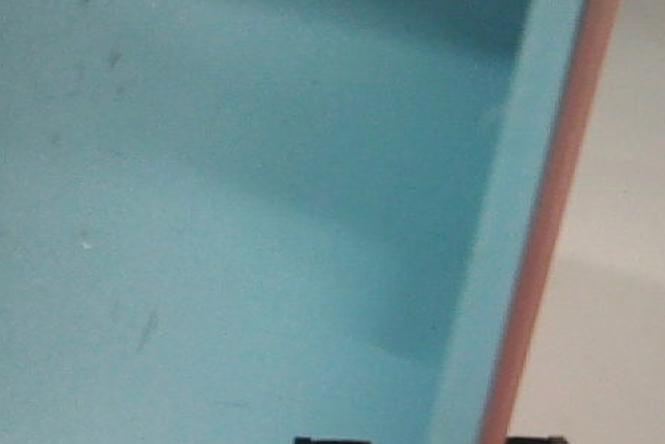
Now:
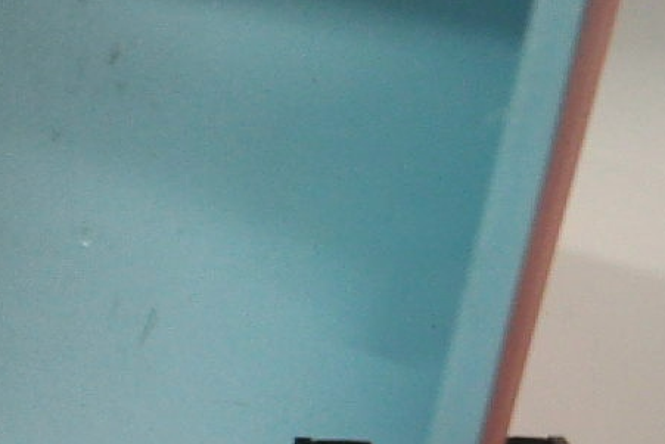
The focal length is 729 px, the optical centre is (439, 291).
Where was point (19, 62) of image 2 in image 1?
[16, 63]
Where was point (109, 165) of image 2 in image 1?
[106, 166]
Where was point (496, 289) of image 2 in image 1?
[494, 293]
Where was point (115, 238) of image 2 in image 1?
[113, 239]
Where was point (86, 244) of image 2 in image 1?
[83, 245]
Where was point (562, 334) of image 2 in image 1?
[562, 334]
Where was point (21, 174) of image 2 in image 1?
[18, 175]
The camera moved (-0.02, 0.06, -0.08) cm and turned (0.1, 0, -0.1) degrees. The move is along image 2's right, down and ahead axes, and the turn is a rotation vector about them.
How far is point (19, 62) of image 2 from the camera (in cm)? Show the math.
Same point in image 1: (16, 63)
Lens distortion: small
Without the rotation = (16, 63) rotated by (-0.1, 0, 0.1) degrees = (17, 64)
Shift in x = 17 − 19 = -2 px, too small to triangulate
Estimated depth ≈ 20.4 cm
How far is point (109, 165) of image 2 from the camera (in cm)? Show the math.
Same point in image 1: (106, 166)
Lens distortion: small
Without the rotation = (106, 166) rotated by (-0.1, 0, 0.1) degrees = (106, 167)
Shift in x = 106 − 109 = -3 px, too small to triangulate
Estimated depth ≈ 19.7 cm
